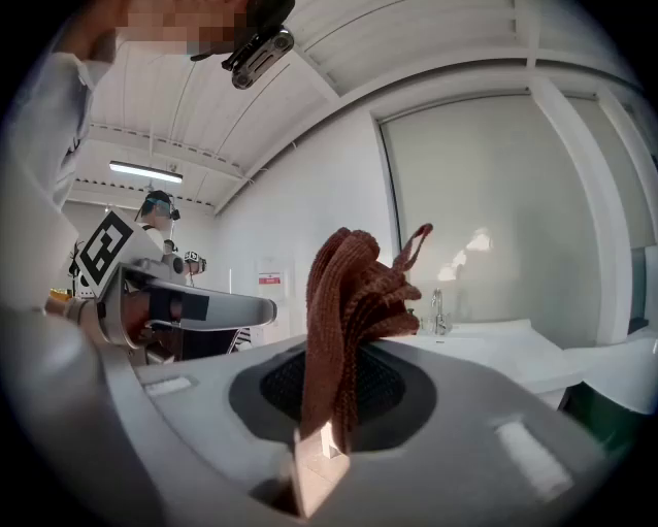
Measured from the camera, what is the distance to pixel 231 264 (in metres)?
2.628

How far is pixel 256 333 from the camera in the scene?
1300mm

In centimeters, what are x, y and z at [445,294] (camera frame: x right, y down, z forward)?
(75.2, 20.6, 86.4)

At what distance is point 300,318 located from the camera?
1415 mm

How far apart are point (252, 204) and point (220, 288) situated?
2.052 metres

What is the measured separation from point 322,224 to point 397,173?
2.500 ft

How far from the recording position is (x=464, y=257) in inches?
31.55

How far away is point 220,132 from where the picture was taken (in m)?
1.397

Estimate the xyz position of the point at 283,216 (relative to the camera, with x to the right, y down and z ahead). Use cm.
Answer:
(-52.7, -54.3, 169.7)

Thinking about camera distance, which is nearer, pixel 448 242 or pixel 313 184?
pixel 448 242

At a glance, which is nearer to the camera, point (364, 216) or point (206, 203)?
point (364, 216)

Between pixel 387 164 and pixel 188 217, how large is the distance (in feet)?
14.374

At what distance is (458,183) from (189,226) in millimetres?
4856

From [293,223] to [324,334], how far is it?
1.616 m

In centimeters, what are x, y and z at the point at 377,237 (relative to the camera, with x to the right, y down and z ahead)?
(33.3, -17.5, 101.9)

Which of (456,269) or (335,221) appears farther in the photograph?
(335,221)

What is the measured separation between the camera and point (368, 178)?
1076 mm

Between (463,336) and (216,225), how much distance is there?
192.28 inches

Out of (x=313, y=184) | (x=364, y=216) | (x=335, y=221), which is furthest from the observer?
(x=313, y=184)

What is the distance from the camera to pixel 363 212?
1.093 metres

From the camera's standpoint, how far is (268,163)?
210.1 cm

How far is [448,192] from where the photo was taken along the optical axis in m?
0.863

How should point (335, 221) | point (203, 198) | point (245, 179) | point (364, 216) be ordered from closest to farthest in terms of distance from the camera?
point (364, 216) < point (335, 221) < point (245, 179) < point (203, 198)
